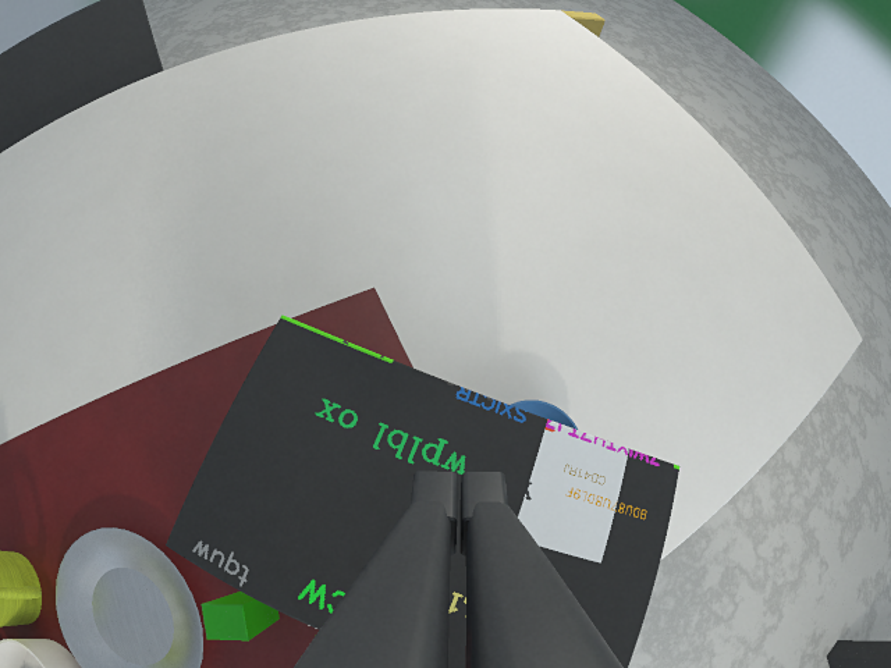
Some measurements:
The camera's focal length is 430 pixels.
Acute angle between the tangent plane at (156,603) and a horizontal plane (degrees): 0
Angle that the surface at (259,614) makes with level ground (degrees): 90
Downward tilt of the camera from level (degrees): 63
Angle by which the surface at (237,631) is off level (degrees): 0
